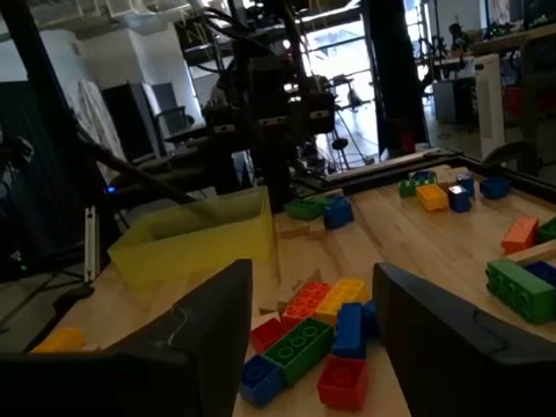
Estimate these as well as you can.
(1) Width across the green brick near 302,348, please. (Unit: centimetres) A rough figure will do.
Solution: I'd estimate 4 cm.
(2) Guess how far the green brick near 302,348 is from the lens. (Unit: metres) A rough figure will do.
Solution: Looks like 0.33 m.
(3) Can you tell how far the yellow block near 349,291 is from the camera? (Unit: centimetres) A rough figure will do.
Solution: Somewhere near 40 cm.
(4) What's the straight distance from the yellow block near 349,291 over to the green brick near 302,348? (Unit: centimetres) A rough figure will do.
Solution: It's about 10 cm.
